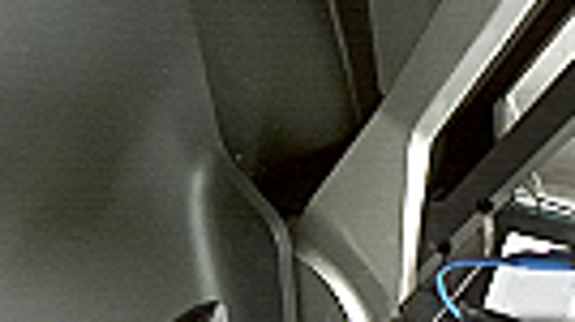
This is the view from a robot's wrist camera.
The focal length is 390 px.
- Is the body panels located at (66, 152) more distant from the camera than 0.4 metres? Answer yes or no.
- no
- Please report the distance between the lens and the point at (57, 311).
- The point at (57, 311) sits about 18.6 centimetres away.
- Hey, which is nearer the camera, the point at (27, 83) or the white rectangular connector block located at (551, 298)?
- The point at (27, 83) is in front.
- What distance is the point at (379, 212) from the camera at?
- About 21.6 centimetres from the camera.
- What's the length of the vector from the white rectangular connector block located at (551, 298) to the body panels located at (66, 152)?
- Approximately 124.0 centimetres.
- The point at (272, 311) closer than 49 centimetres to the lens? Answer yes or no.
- yes
